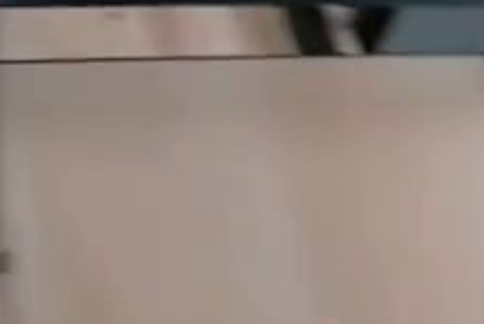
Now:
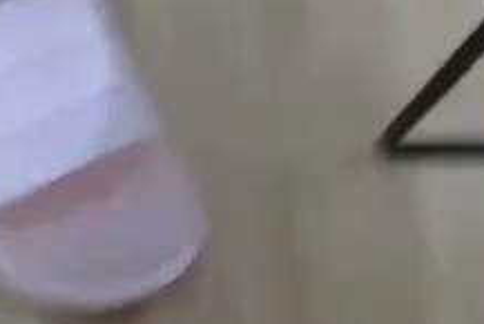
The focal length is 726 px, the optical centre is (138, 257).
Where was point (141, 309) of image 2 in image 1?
out of view
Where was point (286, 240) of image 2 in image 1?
out of view
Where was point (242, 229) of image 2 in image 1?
out of view
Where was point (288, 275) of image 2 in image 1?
out of view
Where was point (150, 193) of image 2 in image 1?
out of view
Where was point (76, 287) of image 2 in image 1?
out of view
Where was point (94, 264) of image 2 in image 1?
out of view
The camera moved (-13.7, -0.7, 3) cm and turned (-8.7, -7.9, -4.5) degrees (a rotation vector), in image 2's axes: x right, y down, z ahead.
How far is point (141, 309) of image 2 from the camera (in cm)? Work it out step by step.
In image 1: out of view, so can't triangulate
Estimated depth ≈ 31.3 cm
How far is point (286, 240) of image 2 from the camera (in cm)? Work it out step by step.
In image 1: out of view, so can't triangulate
Estimated depth ≈ 32.8 cm
